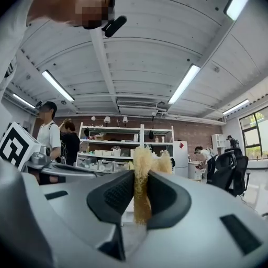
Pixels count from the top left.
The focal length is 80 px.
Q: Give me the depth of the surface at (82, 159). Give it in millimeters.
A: Around 2097 mm.
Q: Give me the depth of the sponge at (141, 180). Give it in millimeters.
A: Around 89 mm.
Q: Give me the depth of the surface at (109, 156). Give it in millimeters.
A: Around 2144 mm.
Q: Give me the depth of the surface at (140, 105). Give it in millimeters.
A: Around 2384 mm.
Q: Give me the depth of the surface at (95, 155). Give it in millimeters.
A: Around 2155 mm.
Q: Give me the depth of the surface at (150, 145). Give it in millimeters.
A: Around 2217 mm.
